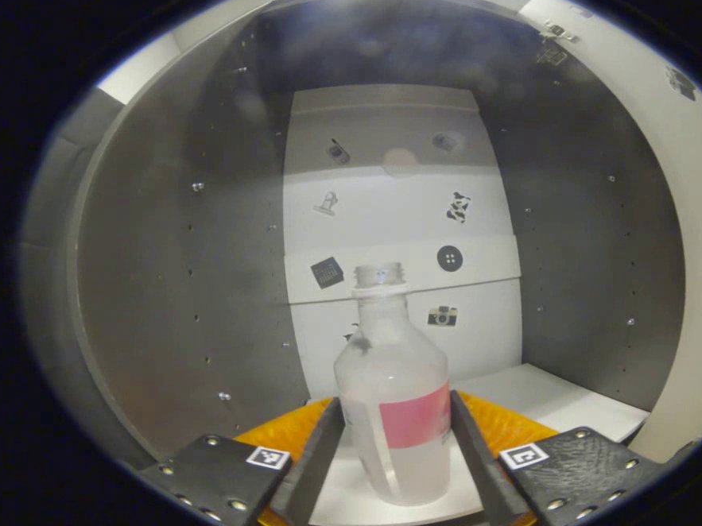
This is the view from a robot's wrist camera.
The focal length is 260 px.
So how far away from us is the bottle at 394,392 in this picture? It's about 10.0 centimetres away.
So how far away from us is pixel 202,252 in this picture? It's about 16.9 centimetres away.
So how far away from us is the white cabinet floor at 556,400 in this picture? It's about 18.9 centimetres away.
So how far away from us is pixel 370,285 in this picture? It's about 12.0 centimetres away.
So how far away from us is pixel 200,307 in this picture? It's about 15.7 centimetres away.
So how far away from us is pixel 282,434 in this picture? It's about 9.3 centimetres away.
